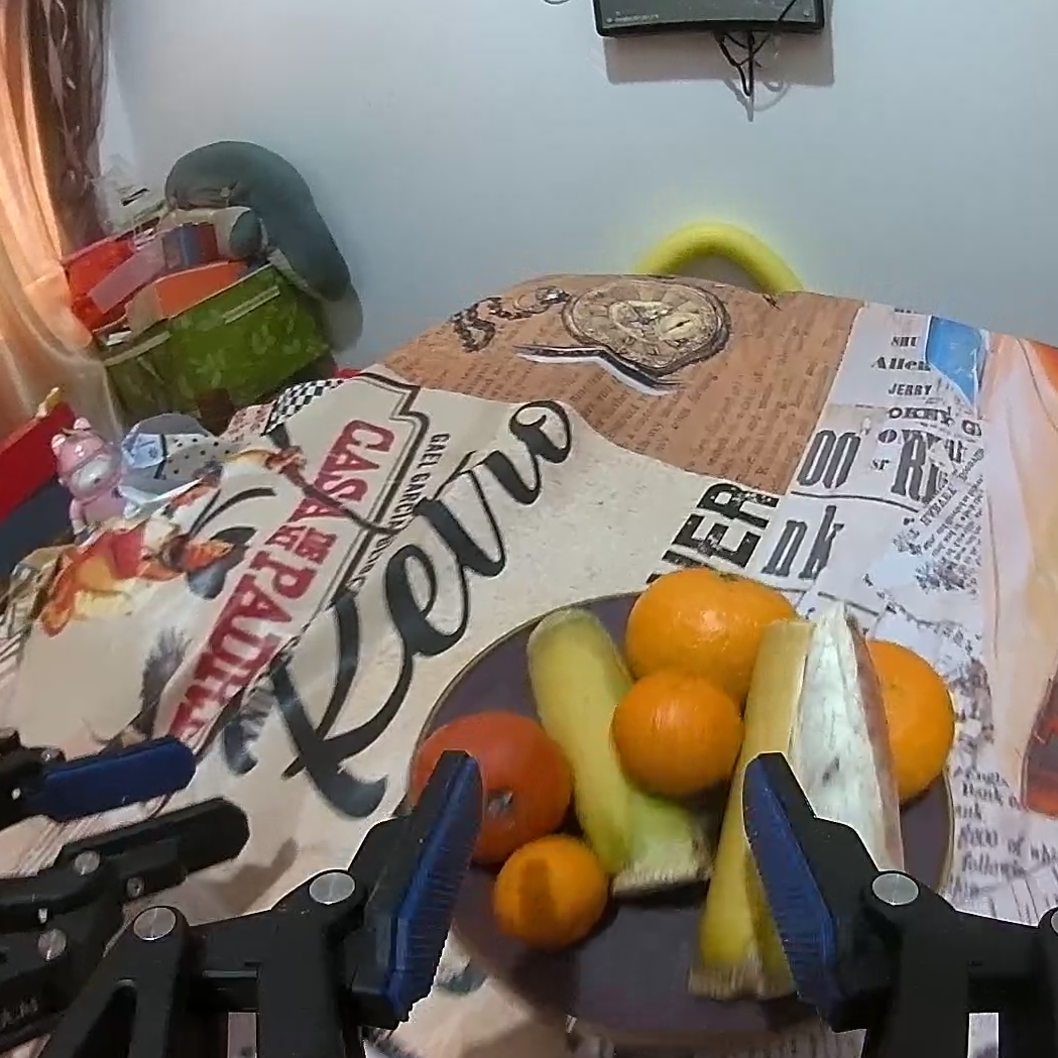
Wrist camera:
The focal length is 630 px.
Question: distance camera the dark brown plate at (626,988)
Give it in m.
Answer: ~0.160 m

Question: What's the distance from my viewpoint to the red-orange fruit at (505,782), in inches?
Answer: ~6.8 in

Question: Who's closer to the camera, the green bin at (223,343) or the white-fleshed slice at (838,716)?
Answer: the white-fleshed slice

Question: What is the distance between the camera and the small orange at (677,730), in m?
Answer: ~0.170 m

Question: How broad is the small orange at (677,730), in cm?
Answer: ~3.7 cm

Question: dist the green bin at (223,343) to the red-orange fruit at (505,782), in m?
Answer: ~1.417 m

